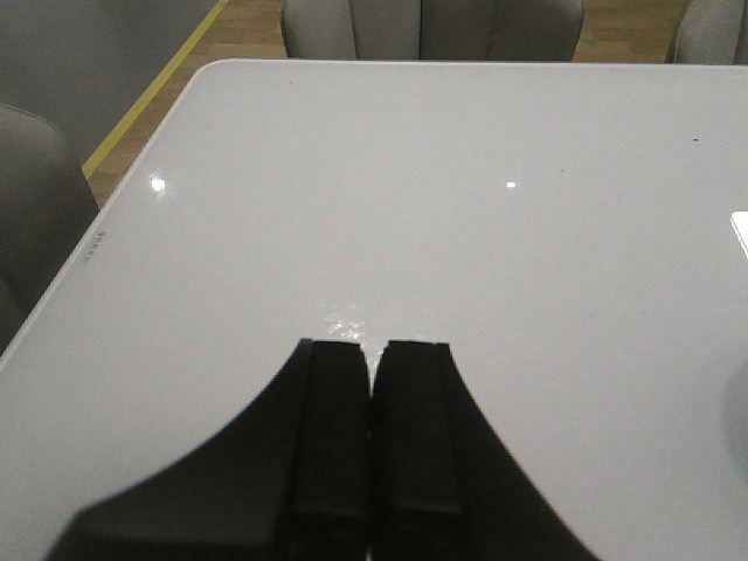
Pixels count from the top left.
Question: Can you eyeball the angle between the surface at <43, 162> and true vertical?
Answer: About 24 degrees

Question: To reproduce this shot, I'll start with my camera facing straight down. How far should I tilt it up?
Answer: About 43 degrees

